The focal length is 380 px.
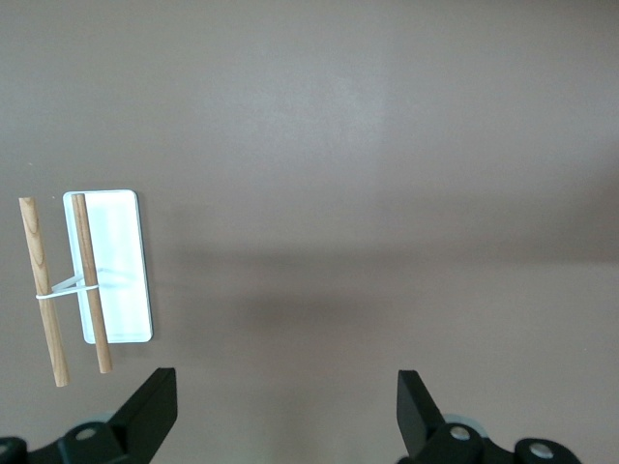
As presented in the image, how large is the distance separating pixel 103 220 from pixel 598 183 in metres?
0.750

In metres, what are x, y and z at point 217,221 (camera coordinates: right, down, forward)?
(-0.144, -0.022, 0.565)

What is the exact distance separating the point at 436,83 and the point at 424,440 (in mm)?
524

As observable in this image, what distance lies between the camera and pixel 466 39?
522mm

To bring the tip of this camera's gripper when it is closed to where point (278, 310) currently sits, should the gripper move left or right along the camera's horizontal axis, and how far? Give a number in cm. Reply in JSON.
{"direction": "left", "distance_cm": 4.4}

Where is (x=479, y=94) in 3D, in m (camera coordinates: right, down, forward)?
(0.240, -0.205, 0.536)

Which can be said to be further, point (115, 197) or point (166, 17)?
point (115, 197)

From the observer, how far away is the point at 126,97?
20.88 inches

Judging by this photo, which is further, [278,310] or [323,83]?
[278,310]

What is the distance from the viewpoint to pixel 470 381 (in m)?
0.621

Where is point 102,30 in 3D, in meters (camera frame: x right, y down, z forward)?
(-0.291, -0.285, 0.514)

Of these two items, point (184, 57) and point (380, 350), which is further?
point (380, 350)

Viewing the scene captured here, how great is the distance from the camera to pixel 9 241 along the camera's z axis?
22.27 inches

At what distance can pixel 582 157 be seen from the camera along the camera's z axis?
55.4 centimetres

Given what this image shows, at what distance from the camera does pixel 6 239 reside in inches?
22.25

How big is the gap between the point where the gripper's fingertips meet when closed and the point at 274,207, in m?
0.415

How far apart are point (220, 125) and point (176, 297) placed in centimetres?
27.2

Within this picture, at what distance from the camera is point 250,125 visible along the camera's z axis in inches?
21.27

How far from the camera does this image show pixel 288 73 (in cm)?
52.8

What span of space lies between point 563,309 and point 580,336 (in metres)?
0.058

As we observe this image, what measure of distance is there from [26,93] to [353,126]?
467 mm

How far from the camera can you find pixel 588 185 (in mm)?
562

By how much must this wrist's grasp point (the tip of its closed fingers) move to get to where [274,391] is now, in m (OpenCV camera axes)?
(-0.053, 0.194, 0.455)

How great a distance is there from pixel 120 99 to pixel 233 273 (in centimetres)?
29.9

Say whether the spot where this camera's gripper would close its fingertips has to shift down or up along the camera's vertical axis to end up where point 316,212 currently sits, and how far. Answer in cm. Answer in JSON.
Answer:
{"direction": "up", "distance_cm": 9.8}
